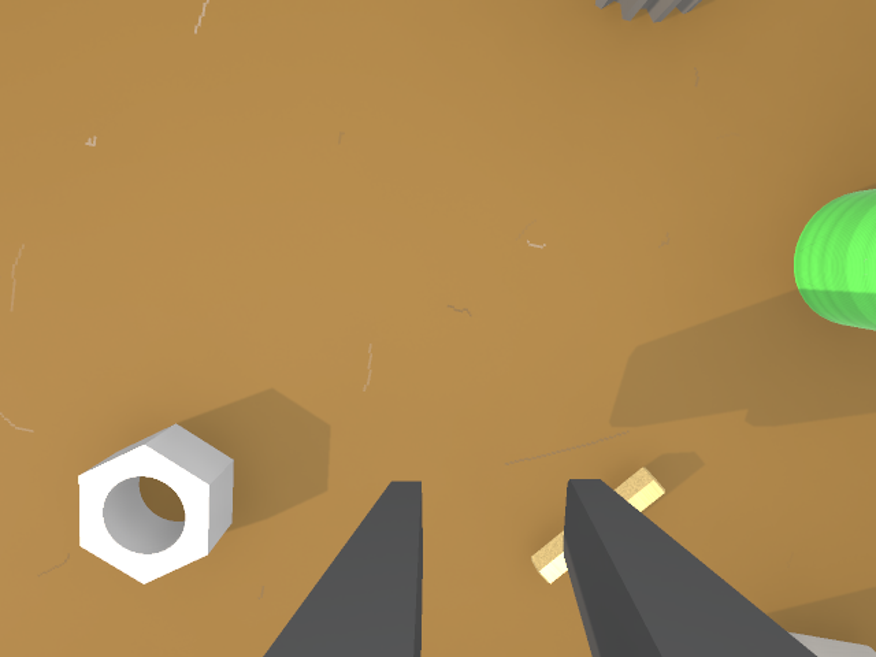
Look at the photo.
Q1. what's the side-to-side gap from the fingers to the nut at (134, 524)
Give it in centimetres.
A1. left: 7.4

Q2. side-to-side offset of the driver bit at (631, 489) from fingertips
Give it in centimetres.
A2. right: 3.2

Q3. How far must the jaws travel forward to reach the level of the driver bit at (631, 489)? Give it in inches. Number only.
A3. 0.8

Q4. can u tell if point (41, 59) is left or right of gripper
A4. left

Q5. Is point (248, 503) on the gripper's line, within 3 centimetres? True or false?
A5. False.

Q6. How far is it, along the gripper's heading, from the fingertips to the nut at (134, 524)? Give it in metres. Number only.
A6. 0.018

